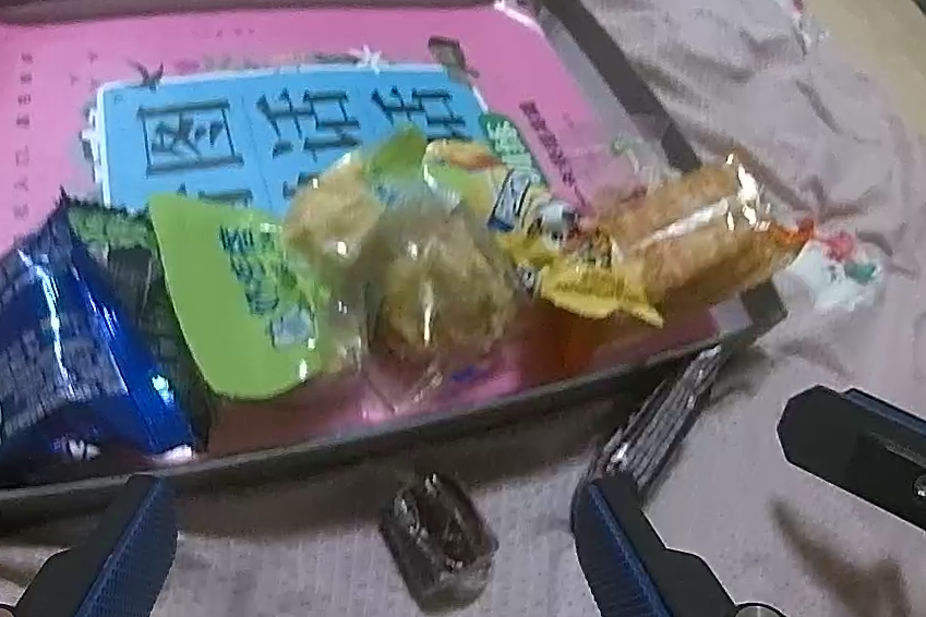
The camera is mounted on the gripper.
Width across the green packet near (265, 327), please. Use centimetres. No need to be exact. 4
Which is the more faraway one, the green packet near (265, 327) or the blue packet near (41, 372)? green packet
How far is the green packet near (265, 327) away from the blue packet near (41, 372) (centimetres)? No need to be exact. 6
